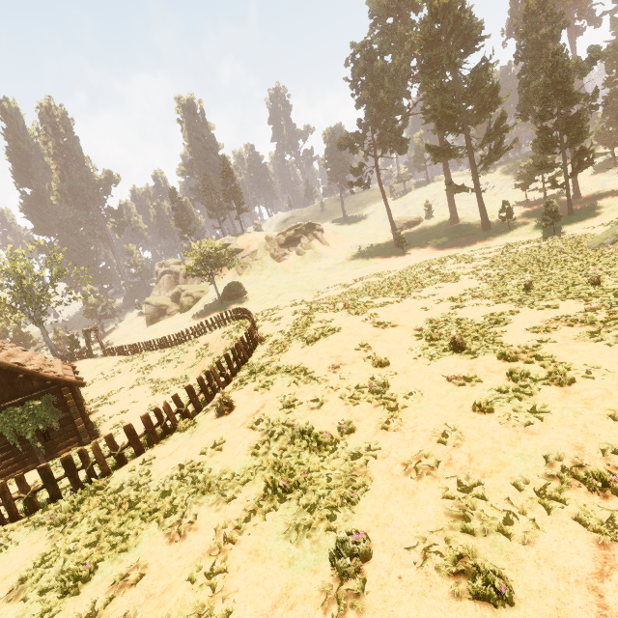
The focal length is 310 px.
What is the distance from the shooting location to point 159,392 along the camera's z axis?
2289 centimetres

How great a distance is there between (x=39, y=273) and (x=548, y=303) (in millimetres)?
50432

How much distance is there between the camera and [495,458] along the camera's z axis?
643 centimetres

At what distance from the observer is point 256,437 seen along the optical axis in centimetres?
945

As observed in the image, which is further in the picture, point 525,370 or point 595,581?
point 525,370

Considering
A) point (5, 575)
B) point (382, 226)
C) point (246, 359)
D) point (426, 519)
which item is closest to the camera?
point (426, 519)

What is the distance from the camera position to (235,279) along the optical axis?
59469 millimetres

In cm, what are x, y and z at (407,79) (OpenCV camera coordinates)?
(1518, -3551, 4784)

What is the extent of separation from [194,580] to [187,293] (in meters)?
56.9

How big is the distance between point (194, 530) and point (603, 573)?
7.28 metres

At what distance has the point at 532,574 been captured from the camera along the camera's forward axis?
438 centimetres

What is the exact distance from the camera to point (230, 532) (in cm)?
651

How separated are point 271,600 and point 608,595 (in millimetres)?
4707

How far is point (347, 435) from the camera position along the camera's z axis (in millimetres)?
8578

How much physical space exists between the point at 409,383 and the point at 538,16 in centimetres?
4994

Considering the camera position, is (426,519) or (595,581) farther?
(426,519)

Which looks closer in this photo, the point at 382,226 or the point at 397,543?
the point at 397,543

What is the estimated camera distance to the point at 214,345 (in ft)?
80.4

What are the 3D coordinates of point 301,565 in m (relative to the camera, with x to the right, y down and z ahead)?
(-0.13, 4.55, 5.49)

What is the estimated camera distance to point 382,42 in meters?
46.7

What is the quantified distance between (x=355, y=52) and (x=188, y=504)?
190ft

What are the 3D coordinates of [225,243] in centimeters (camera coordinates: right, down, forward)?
(-1705, -1330, 6306)

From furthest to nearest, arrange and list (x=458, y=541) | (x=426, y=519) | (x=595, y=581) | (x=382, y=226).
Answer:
(x=382, y=226) → (x=426, y=519) → (x=458, y=541) → (x=595, y=581)
